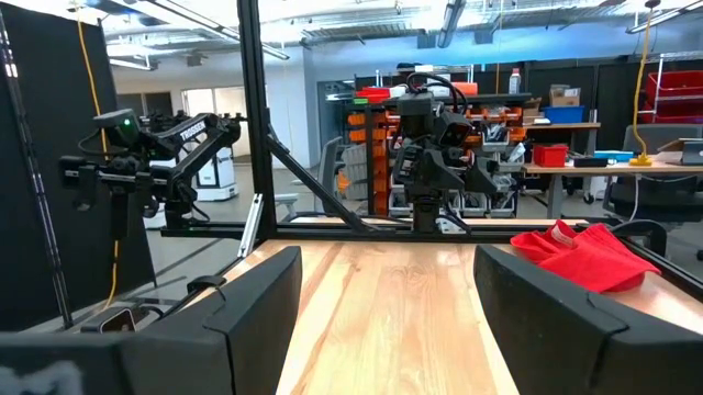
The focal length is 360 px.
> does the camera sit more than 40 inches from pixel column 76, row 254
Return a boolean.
True
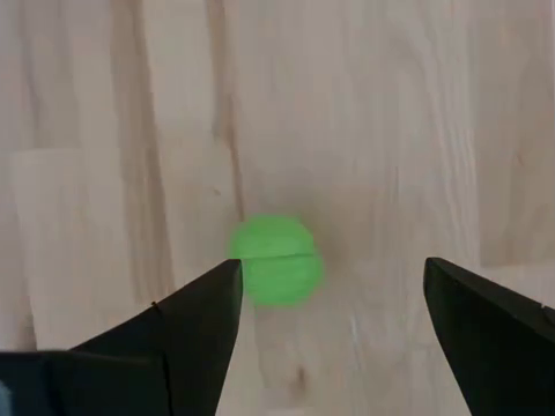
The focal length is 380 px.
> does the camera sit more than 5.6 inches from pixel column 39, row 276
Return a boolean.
True
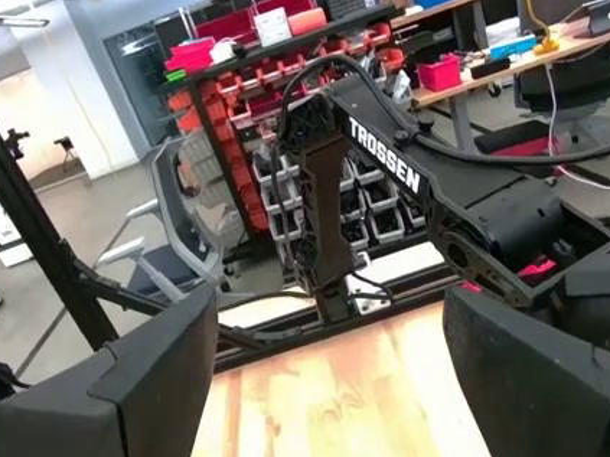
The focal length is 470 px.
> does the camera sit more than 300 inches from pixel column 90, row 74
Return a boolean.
False
